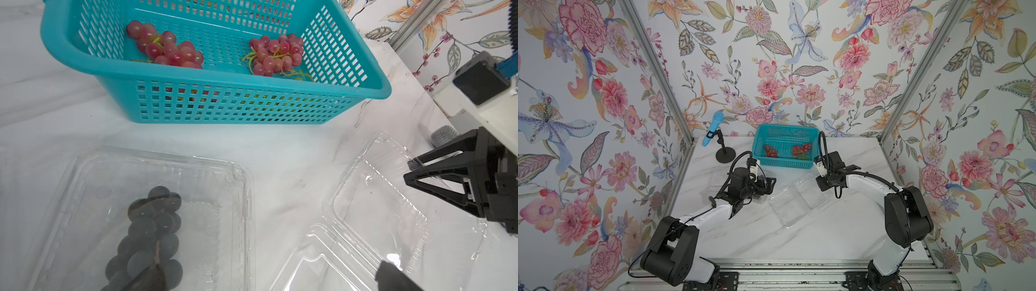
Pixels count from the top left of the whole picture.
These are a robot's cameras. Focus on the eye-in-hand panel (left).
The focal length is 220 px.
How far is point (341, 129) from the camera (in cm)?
37.8
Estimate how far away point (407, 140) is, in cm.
44.7
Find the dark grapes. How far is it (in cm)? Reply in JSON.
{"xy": [155, 233], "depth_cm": 16.3}
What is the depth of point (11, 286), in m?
0.152
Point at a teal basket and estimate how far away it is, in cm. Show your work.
Position in the image: (232, 104)
Edge pixels: (43, 42), (364, 42)
Span in the image = 364 - 43 = 321 px
True span ~ 34.9 cm
Distance = focal length * true span / span in the image = 220 * 34.9 / 321 = 23.9 cm
